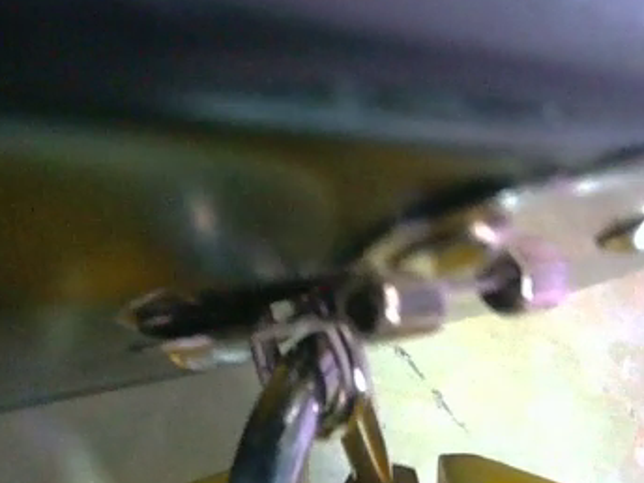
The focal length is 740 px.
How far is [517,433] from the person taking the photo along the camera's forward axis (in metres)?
0.145

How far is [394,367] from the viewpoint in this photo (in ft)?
0.427

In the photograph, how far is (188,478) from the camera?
0.101 m

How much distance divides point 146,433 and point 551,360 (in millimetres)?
94

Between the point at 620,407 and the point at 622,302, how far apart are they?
0.094 feet

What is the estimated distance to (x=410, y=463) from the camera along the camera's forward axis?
12.5 cm

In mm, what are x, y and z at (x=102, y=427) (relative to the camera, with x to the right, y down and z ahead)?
(-28, 24, 96)

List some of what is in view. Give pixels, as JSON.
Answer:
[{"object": "metal clasp", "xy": [382, 298]}]

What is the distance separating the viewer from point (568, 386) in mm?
160

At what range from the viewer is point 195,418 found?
10.5 cm

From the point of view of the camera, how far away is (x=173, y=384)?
4.10 inches

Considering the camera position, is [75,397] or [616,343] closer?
[75,397]

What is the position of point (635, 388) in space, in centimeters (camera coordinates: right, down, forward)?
(7.6, 3.6, 17.6)

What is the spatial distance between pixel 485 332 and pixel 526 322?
0.015m

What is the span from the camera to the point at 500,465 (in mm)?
85

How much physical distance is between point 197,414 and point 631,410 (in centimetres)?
11.4
